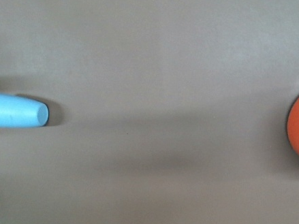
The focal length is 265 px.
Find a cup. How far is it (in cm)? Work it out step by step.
Pixel: (15, 110)
Edges: (17, 95), (17, 127)
Size in pixels = 127 - 95 = 32 px
Actual size ≈ 7.1 cm
Distance = focal length * actual size / size in pixels = 265 * 7.1 / 32 = 58.8 cm
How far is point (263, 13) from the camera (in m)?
0.528
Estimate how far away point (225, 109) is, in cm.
58.0
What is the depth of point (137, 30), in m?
0.562
